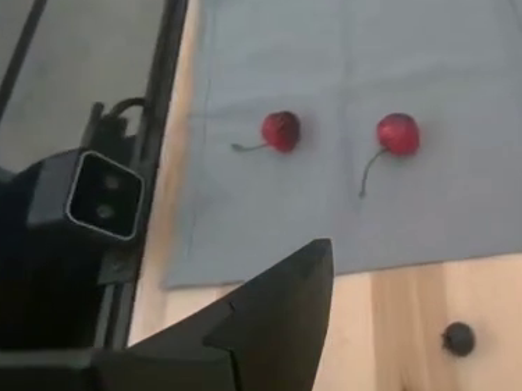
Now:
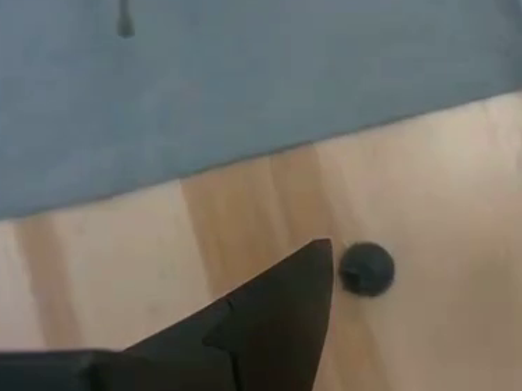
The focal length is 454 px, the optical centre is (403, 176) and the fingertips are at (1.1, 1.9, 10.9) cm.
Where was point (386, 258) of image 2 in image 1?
[471, 333]
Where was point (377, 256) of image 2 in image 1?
[465, 331]
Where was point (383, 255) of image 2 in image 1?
[469, 331]
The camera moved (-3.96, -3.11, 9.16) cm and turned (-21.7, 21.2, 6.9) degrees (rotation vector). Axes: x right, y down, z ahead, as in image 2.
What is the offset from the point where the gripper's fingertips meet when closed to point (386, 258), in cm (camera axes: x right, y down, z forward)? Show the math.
Match in image 1: (471, 333)
Lens distortion: small
Corrected for the turn = (471, 333) rotated by (21.7, -21.2, -6.9) degrees = (308, 156)
Disparity in y = 156 - 258 = -102 px
Pixels from centre = 156 - 176 = -20 px
Depth = (focal length * move down - pixels from centre * move ahead) / disparity = (454 * (-3.11) - (-20) * 9.16) / (-102) = (-1411.94 - (-183.2)) / (-102) = -1228.74 / (-102) = 12.0 cm
Right of the camera = (x - centre x) * depth / focal length = (386 - 403) * 12.0 / 454 = -0.4 cm
Down from the camera = (y - centre y) * depth / focal length = (258 - 176) * 12.0 / 454 = 2.2 cm
From the fingertips = (right, down, depth) - fingertips = (-0.4, 2.2, 12.0) - (1.1, 1.9, 10.9) = (-1.5, 0.3, 1.1) cm
Would closing now pinch that exact spot? maybe
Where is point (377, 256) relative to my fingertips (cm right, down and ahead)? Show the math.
Match in image 1: (465, 331)
Lens distortion: small
Corrected for the turn = (465, 331) rotated by (21.7, -21.2, -6.9) degrees = (302, 155)
Disparity in y = 155 - 256 = -101 px
Pixels from centre = 155 - 176 = -21 px
Depth = (focal length * move down - pixels from centre * move ahead) / disparity = (454 * (-3.11) - (-21) * 9.16) / (-101) = (-1411.94 - (-192.36)) / (-101) = -1219.58 / (-101) = 12.1 cm
Right of the camera = (x - centre x) * depth / focal length = (377 - 403) * 12.1 / 454 = -0.7 cm
Down from the camera = (y - centre y) * depth / focal length = (256 - 176) * 12.1 / 454 = 2.1 cm
From the fingertips = (right, down, depth) - fingertips = (-0.7, 2.1, 12.1) - (1.1, 1.9, 10.9) = (-1.8, 0.2, 1.2) cm
Would closing now pinch that exact spot? maybe
